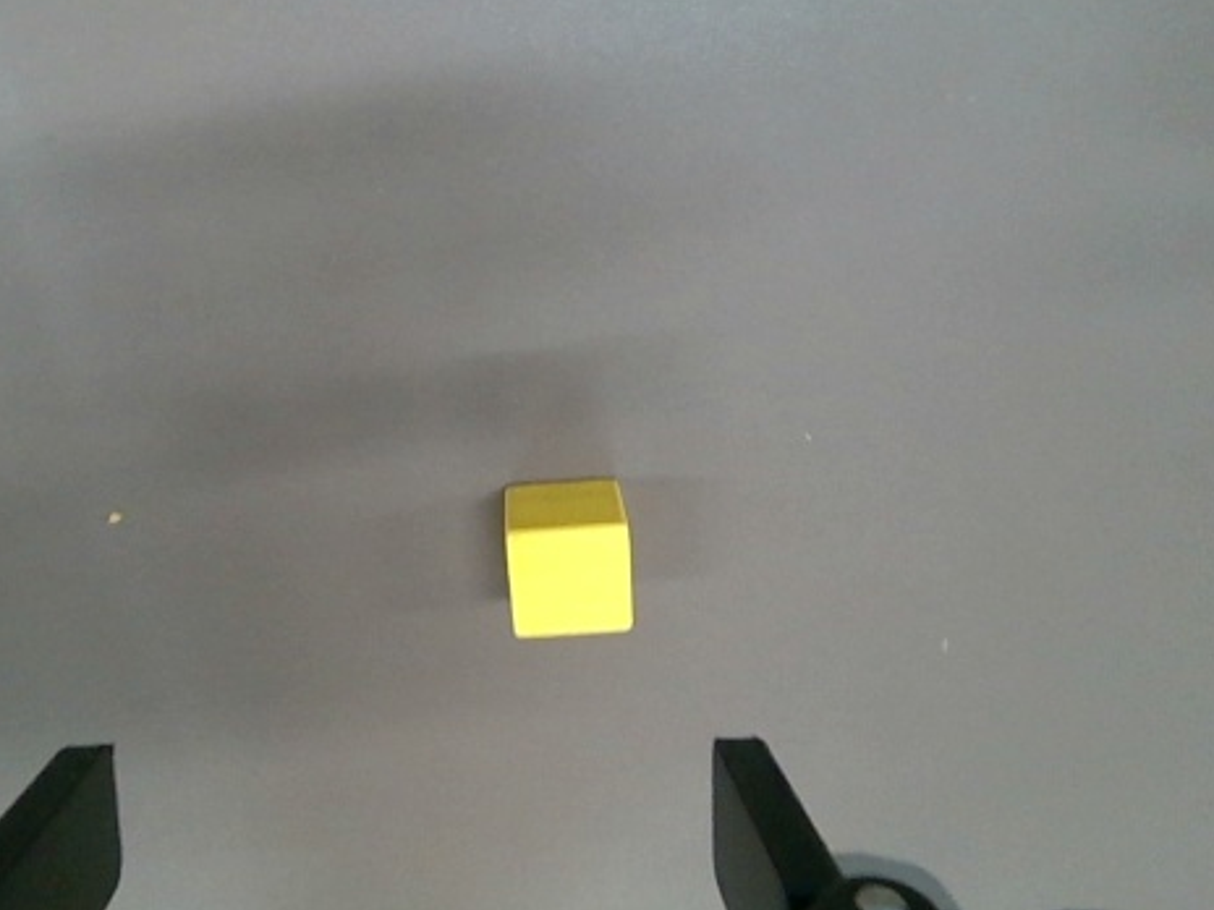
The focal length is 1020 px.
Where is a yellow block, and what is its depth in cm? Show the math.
Pixel: (569, 558)
Edges: (563, 479), (573, 636)
Span in pixels = √((573 - 563)² + (636 - 479)²) = 157 px
Real span ≈ 6.7 cm
Distance from the camera = focal length × real span / span in pixels = 1020 × 6.7 / 157 = 43.5 cm
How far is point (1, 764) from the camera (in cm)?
51.1
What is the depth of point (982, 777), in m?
0.499
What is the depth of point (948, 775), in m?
0.499
